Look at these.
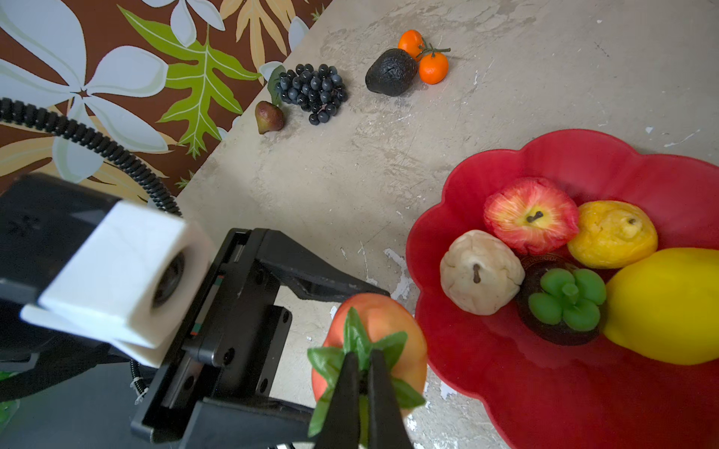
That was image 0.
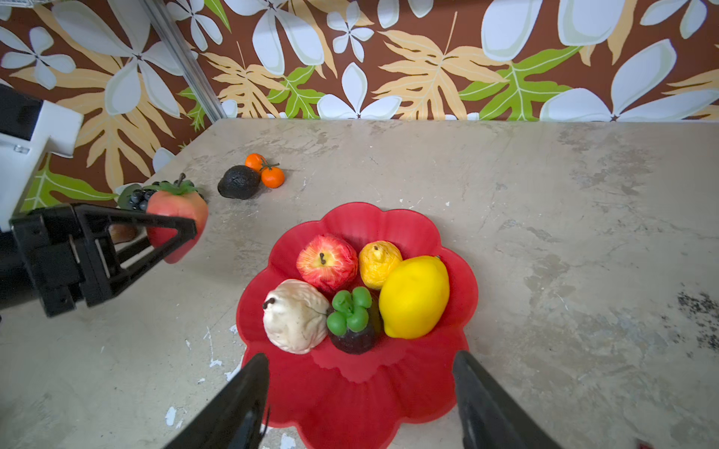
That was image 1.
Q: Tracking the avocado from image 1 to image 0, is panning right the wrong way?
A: No
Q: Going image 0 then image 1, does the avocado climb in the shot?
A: No
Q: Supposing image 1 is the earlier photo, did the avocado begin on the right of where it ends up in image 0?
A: No
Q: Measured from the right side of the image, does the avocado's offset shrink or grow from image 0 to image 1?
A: Grow
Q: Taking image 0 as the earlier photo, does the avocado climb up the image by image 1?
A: No
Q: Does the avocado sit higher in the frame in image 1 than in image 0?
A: No
